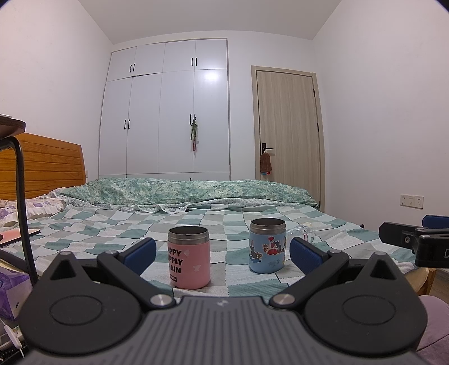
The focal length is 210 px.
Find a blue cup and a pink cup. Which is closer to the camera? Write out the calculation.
Blue cup: at (266, 245), depth ≈ 40.6 cm
Pink cup: at (189, 257), depth ≈ 34.8 cm
Depths: 34.8 < 40.6
Closer: pink cup
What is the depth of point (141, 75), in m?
2.34
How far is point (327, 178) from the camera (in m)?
2.46
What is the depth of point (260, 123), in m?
2.42
